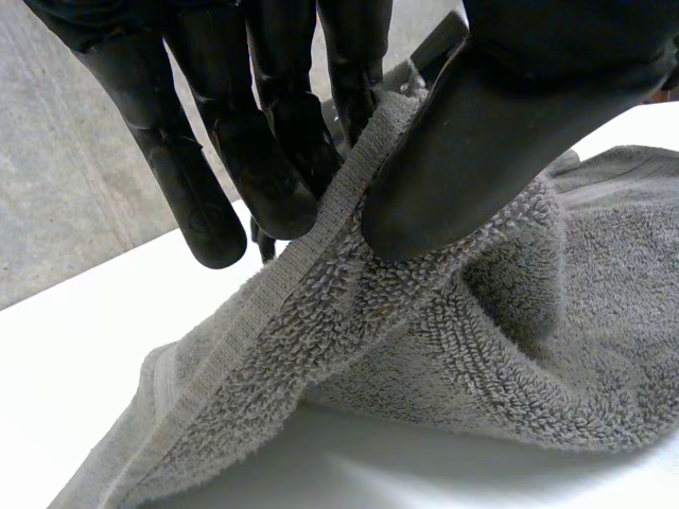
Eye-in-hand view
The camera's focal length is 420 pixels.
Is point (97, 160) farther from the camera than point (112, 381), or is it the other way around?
point (97, 160)
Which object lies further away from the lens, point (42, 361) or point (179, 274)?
point (179, 274)
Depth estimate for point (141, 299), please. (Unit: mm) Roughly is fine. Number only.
492
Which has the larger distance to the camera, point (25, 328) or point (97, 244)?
point (97, 244)
